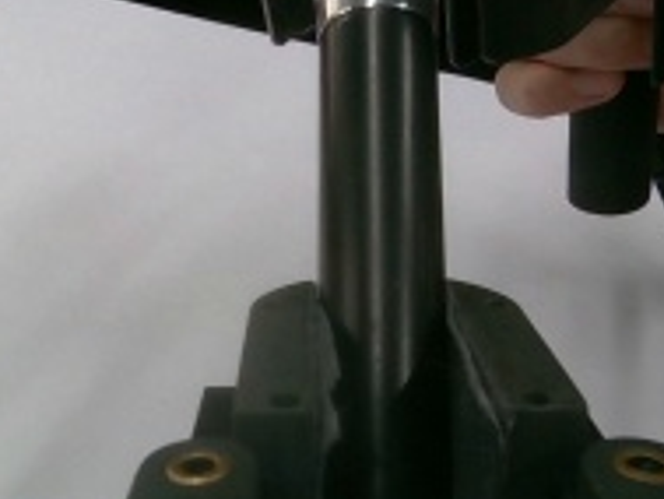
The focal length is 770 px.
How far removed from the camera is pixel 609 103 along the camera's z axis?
230 mm

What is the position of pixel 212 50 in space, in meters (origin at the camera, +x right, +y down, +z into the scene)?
(-0.079, -0.130, 0.510)

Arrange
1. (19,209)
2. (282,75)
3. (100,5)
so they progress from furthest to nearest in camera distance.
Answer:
(100,5)
(282,75)
(19,209)

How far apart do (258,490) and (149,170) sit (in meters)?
0.318

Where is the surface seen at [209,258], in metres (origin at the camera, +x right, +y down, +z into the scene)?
(-0.050, 0.004, 0.311)

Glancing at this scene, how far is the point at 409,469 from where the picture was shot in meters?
0.082

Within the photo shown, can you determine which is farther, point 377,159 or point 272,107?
point 272,107

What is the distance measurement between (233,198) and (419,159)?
273 mm

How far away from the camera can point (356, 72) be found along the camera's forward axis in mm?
87

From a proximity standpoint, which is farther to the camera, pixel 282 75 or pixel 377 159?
pixel 282 75

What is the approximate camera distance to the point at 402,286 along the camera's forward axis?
0.084 meters

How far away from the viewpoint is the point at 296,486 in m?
0.071

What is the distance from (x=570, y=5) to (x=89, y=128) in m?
0.328

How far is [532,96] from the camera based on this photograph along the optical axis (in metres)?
0.228

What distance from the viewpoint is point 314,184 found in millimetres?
375

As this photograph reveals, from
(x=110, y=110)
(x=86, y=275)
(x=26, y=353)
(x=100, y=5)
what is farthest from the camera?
(x=100, y=5)

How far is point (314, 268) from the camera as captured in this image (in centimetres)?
31.5

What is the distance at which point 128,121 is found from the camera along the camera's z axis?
0.407m

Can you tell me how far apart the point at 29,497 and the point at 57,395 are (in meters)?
0.040

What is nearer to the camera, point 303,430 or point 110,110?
point 303,430

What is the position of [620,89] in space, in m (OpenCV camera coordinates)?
(0.083, -0.046, 0.226)

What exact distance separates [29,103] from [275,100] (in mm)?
138

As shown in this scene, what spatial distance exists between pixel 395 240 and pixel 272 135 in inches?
13.42
